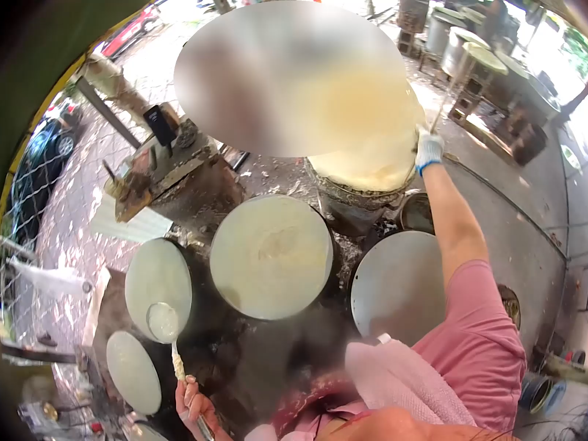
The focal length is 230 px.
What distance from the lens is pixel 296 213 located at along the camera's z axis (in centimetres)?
69.4

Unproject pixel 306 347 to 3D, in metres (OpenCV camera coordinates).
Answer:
(0.068, 0.751, 1.193)

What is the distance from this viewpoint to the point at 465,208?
0.326 m

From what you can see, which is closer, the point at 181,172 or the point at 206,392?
the point at 181,172

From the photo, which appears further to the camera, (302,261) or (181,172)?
(181,172)

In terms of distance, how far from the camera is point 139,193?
67.3cm

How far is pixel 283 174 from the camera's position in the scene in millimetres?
1626

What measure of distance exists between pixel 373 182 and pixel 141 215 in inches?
49.98

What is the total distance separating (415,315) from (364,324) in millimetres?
150

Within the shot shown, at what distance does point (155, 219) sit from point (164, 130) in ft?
2.533

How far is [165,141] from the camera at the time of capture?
726 millimetres

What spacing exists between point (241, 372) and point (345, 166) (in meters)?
1.444

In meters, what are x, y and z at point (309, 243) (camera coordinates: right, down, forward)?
(0.046, 0.066, 0.665)

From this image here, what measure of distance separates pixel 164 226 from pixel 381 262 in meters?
1.494

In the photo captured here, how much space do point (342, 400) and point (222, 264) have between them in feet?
1.747

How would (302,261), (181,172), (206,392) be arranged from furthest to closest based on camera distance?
(206,392) > (181,172) > (302,261)

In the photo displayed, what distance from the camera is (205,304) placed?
854 mm

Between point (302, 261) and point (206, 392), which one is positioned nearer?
point (302, 261)

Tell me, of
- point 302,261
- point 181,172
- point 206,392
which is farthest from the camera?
point 206,392

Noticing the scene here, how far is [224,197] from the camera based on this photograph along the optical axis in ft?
3.287

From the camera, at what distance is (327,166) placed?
0.643 m

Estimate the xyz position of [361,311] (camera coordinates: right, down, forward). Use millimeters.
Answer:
(188, 256, 579)

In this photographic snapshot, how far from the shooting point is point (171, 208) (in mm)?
788
